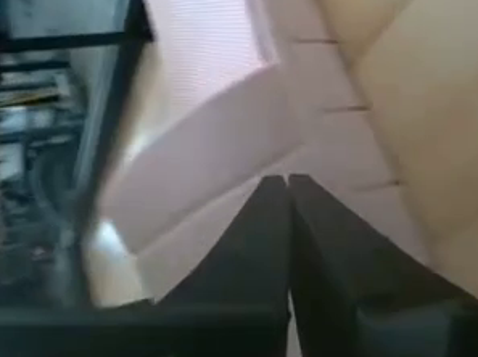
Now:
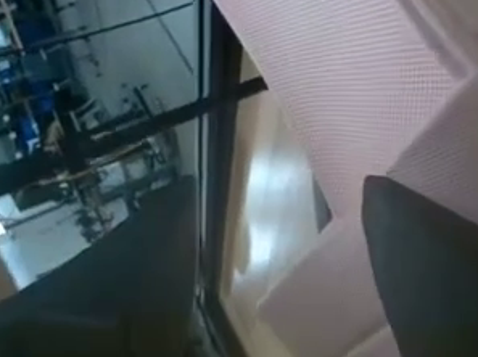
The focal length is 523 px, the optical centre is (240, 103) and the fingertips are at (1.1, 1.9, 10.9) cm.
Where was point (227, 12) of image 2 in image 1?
out of view
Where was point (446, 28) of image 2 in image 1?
[271, 28]
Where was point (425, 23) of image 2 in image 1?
[258, 21]
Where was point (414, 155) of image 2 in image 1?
[217, 100]
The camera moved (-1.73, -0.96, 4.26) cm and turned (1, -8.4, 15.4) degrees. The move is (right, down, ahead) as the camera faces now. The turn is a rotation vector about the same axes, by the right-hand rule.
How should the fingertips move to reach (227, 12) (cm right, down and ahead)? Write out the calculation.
Same point in image 1: out of view, so can't triangulate
Depth ≈ 19.8 cm
Right of the camera = (x − centre x) × depth / focal length = (227 − 240) × 19.8 / 523 = -0.5 cm
Down from the camera = (y − centre y) × depth / focal length = (12 − 103) × 19.8 / 523 = -3.4 cm
From the fingertips = (right, down, depth) − fingertips = (-0.5, -3.4, 19.8) − (1.1, 1.9, 10.9) = (-1.6, -5.3, 8.9) cm
Would the fingertips close on that exact spot? no
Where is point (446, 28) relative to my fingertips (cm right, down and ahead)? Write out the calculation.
Same point in image 1: (271, 28)
Lens distortion: small
With the camera's turn undone = (271, 28) rotated by (-1, 8.4, -15.4) degrees = (328, 20)
Disparity in x = 328 − 446 = -118 px
Pixels from centre = 328 − 240 = 88 px
Depth = (focal length × move right − pixels from centre × move ahead) / disparity = (523 × (-1.73) − 88 × 4.26) / (-118) = (-904.79 − 374.88) / (-118) = -1279.67 / (-118) = 10.8 cm
Right of the camera = (x − centre x) × depth / focal length = (446 − 240) × 10.8 / 523 = 4.3 cm
Down from the camera = (y − centre y) × depth / focal length = (28 − 103) × 10.8 / 523 = -1.5 cm
From the fingertips = (right, down, depth) − fingertips = (4.3, -1.5, 10.8) − (1.1, 1.9, 10.9) = (3.2, -3.4, -0.1) cm
Would the fingertips close on that exact spot? no
